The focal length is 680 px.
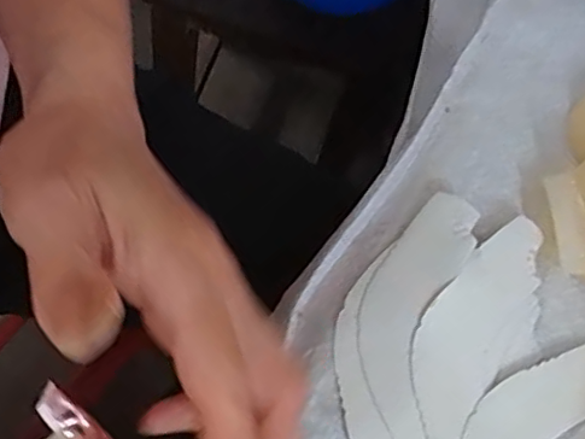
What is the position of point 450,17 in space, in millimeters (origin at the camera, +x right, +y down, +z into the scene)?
(80, -101, 371)

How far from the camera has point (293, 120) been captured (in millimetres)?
672

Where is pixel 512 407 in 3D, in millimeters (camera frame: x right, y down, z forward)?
(88, 77, 270)

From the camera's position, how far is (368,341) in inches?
10.52

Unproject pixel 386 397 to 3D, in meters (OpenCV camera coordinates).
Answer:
(0.036, 0.070, 0.258)

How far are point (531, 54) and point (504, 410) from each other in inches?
6.63

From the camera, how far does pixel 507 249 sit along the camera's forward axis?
0.285 m

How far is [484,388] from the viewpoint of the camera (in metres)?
0.270

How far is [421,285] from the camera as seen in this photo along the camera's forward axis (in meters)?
0.276

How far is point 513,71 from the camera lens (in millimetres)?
332

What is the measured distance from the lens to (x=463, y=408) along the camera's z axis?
0.867ft

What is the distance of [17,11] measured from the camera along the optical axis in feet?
0.797

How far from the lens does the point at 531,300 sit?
0.286 meters
